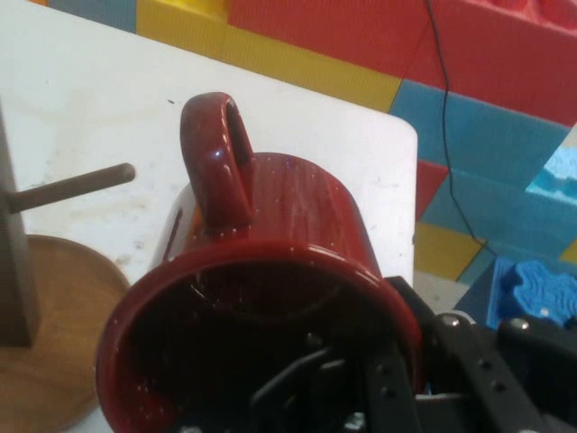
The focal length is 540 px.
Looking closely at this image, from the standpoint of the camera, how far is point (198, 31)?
870 millimetres

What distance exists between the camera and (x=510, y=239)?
43.72 inches

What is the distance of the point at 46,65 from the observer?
1.810 feet

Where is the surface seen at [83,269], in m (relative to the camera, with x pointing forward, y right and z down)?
(0.388, -0.145, 0.038)

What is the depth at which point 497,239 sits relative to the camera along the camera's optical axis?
111.7cm

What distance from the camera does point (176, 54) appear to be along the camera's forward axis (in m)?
0.614

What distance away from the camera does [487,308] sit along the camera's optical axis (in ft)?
2.680

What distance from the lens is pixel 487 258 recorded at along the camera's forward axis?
1.172 metres

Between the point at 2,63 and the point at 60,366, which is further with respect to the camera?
the point at 2,63

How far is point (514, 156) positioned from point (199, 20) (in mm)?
576

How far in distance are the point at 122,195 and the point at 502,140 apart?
695 millimetres

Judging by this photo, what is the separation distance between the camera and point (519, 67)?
83.5 centimetres

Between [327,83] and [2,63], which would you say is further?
[327,83]

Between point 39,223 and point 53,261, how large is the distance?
0.193ft

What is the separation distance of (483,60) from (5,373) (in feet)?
2.496

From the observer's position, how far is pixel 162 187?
1.581 ft

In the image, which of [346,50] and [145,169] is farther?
[346,50]

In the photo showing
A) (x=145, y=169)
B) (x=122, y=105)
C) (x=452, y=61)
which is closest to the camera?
(x=145, y=169)

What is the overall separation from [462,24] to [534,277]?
1.266 ft

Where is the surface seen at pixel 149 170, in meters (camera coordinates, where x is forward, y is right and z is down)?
(0.490, -0.126, -0.040)

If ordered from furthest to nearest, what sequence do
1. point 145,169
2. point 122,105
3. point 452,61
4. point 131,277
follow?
point 452,61 > point 122,105 > point 145,169 > point 131,277

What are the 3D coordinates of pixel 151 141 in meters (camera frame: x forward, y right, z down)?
(0.516, -0.130, -0.071)

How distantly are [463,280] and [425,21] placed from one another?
641mm
